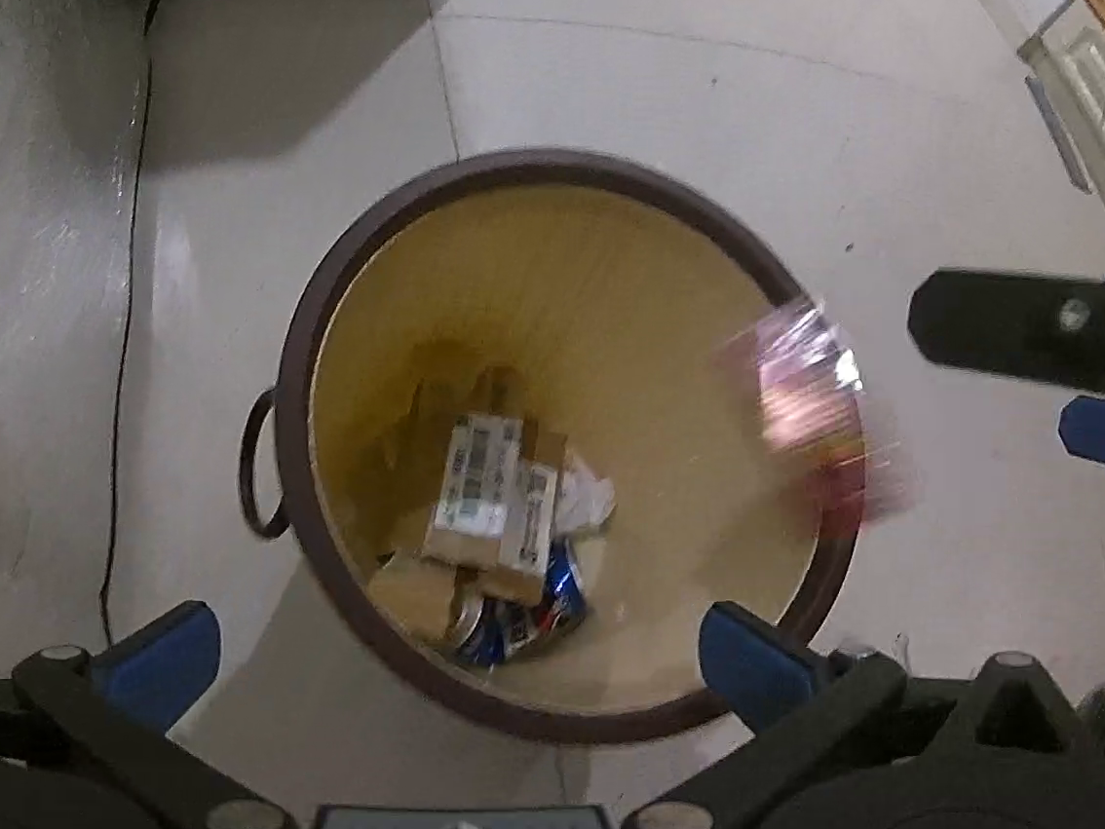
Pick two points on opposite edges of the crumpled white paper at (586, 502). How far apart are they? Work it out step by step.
Real size ~ 4.4 cm
Endpoints: (582, 534), (591, 467)
Size in the image = sqrt((591 - 582)**2 + (534 - 467)**2) = 68 px
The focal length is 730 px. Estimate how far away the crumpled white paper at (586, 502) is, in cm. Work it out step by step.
Distance from the camera = focal length * real size / size in the image = 730 * 4.4 / 68 = 47.2 cm
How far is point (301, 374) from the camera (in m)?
0.253
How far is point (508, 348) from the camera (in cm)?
41.6
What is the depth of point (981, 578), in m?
0.587
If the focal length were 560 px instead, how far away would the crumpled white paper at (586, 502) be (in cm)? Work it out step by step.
Distance from the camera = focal length * real size / size in the image = 560 * 4.4 / 68 = 36.2 cm
